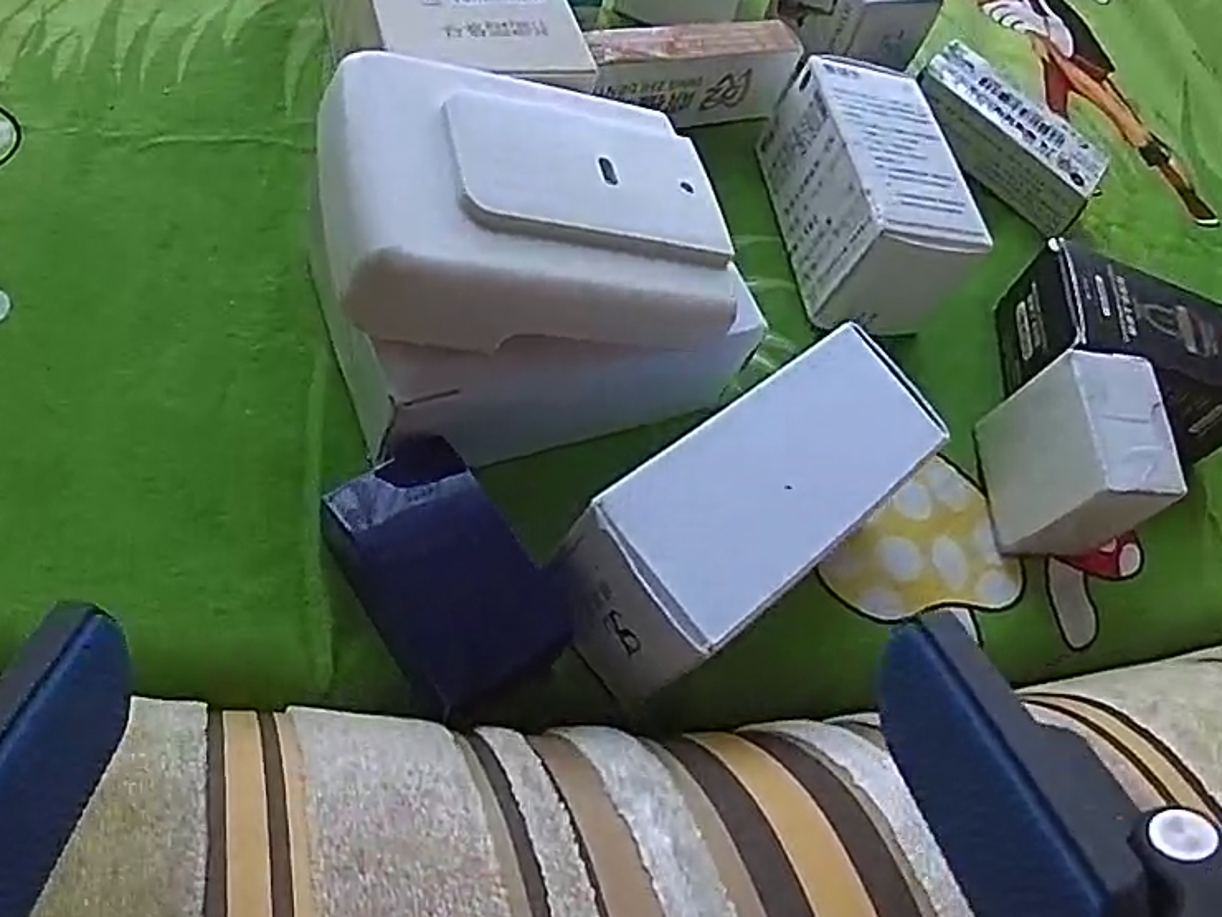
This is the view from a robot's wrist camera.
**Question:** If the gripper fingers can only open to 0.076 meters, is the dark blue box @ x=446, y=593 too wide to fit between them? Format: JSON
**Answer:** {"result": false}

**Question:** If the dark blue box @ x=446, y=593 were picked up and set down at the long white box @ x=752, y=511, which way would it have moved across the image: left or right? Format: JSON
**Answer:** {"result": "right"}

